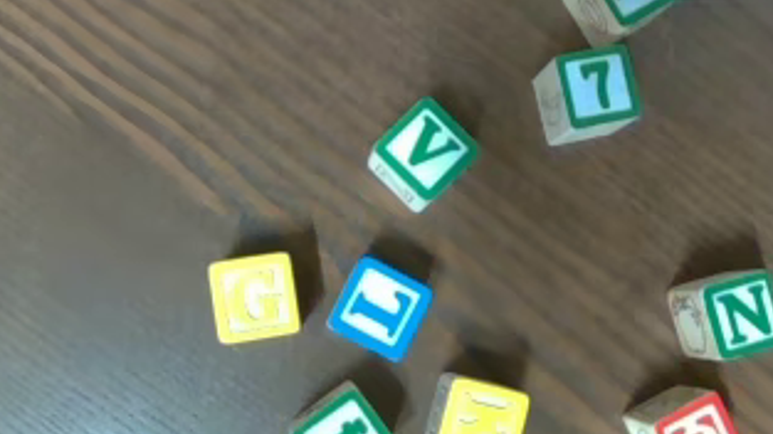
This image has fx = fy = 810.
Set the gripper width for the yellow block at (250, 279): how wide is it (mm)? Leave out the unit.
30

